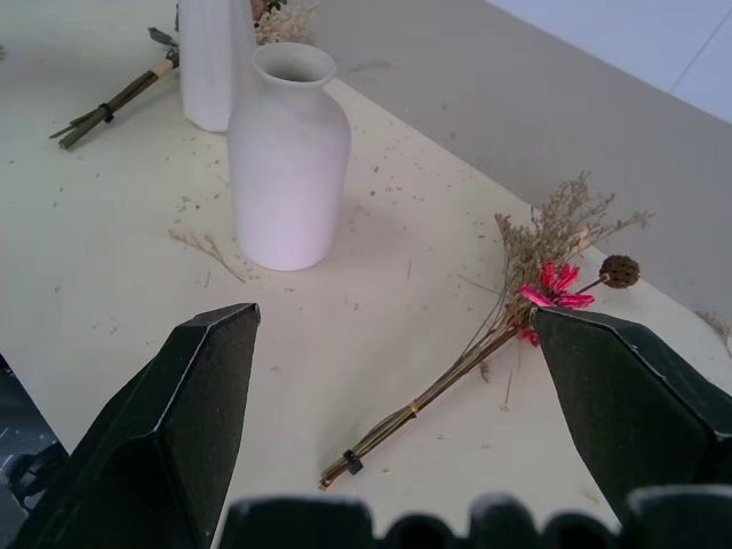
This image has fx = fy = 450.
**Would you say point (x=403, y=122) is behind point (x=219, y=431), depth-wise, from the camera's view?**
Yes.

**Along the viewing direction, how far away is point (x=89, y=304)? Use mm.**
292 millimeters.

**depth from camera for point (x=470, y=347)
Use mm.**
328 millimeters.

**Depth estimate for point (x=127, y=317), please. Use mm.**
292 millimeters.

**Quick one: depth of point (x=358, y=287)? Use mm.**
343 millimeters.

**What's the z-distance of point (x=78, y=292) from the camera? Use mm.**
296 millimeters.

